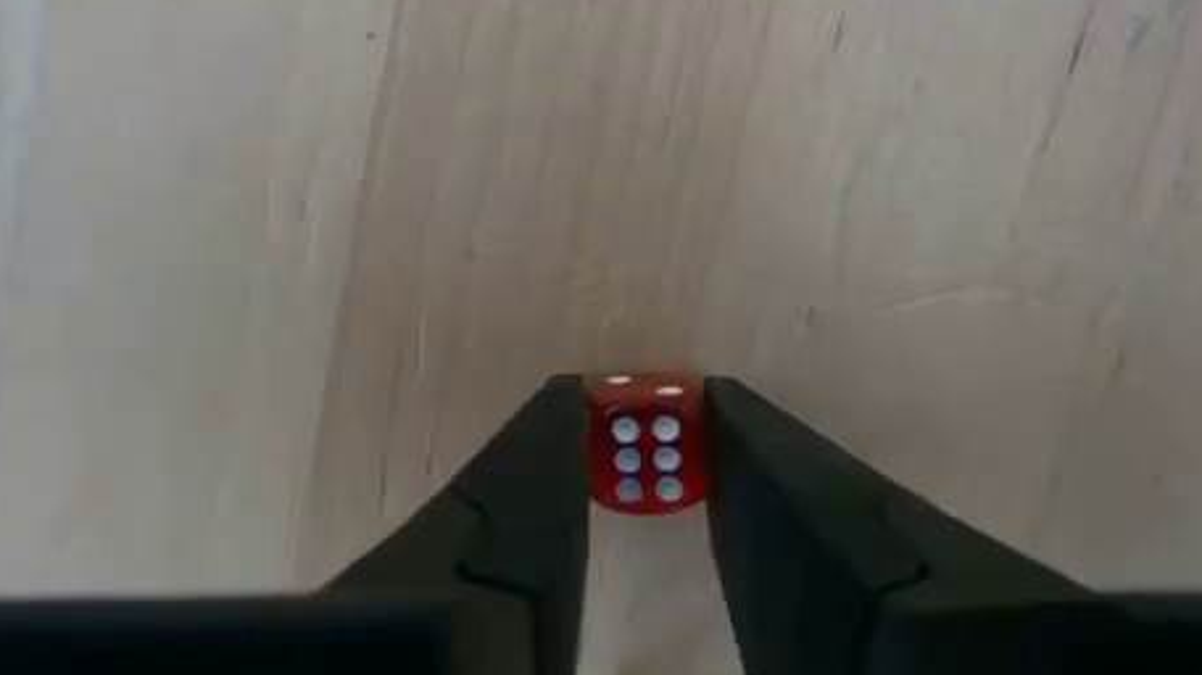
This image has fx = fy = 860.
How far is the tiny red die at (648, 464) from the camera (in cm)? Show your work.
Physical size: about 1.6 cm
Edge pixels: (648, 375), (648, 512)
Apparent size = 512 - 375 = 137 px
Depth = focal length * physical size / apparent size = 860 * 1.6 / 137 = 10.0 cm
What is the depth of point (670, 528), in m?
0.109
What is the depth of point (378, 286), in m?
0.109
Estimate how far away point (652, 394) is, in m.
0.101
